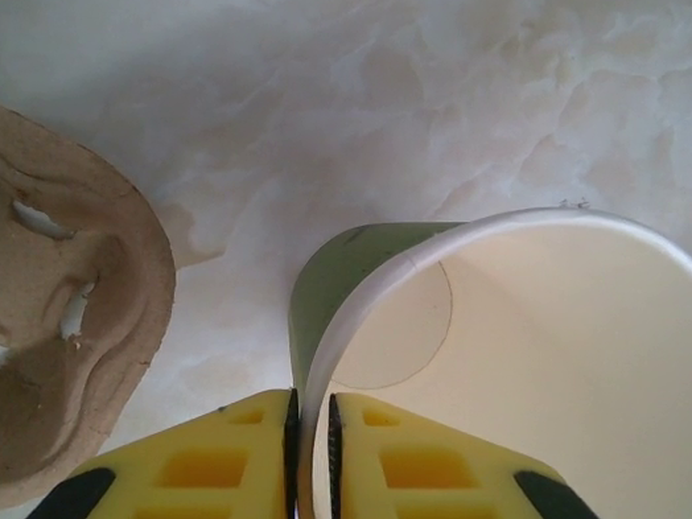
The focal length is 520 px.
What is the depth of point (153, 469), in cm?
6.6
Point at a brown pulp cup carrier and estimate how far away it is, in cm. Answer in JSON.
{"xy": [4, 304], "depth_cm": 17.4}
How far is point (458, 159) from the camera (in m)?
0.20
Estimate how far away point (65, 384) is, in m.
0.15
